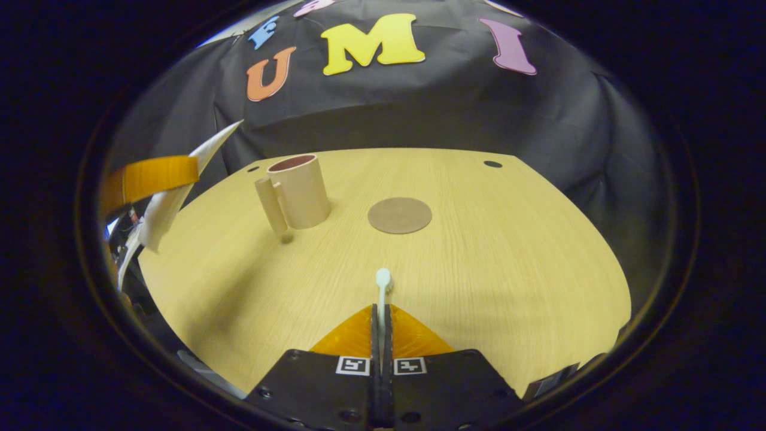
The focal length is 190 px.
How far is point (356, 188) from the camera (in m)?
0.380
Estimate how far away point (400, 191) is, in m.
0.352
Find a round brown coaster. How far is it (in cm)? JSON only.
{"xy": [400, 214], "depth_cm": 29.0}
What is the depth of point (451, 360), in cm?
6.1
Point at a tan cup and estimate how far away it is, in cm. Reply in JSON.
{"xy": [291, 190], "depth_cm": 23.6}
